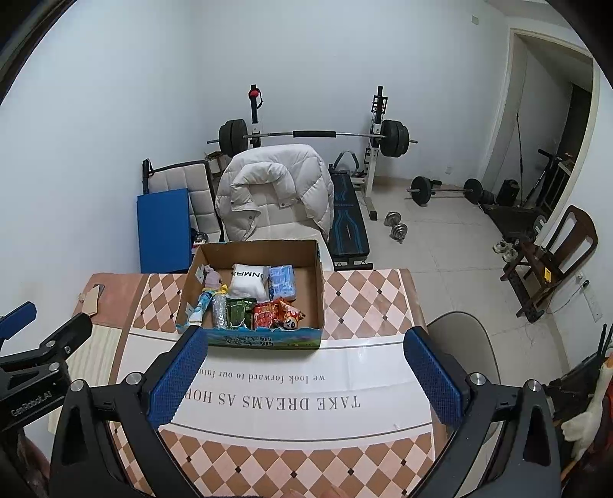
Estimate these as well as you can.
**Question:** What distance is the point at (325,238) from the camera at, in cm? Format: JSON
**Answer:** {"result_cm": 125.4}

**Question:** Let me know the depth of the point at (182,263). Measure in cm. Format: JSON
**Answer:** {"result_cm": 101.4}

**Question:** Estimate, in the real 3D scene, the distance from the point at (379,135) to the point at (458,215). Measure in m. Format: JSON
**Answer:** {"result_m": 1.191}

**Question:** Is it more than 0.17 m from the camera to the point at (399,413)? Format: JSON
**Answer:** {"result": true}

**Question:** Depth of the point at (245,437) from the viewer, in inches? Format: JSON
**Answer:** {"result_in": 15.1}

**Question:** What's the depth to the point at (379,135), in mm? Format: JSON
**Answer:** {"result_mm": 1581}

